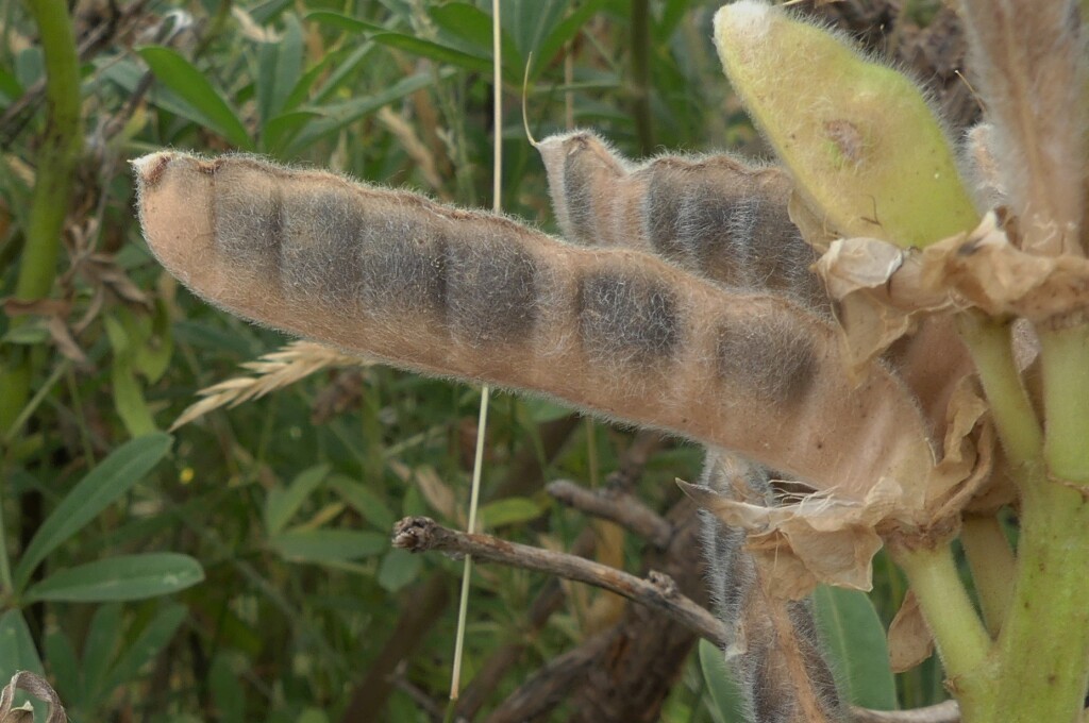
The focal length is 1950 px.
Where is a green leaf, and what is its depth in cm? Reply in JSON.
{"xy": [120, 578], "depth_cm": 37.1}
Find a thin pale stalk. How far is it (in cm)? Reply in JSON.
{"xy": [949, 620], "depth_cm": 20.6}
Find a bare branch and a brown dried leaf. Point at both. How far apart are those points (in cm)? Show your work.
Bare branch: at (563, 567), depth ≈ 27.1 cm
Brown dried leaf: at (808, 535), depth ≈ 20.9 cm
Offset across the image ≈ 2.8 cm
Depth offset = 27.1 - 20.9 = 6.2 cm
Total distance = √(offset across the image² + depth offset²) = √(2.8² + 6.2²) = 6.8 cm
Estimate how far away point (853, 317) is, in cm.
20.2
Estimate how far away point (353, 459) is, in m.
0.483
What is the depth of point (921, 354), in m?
0.217
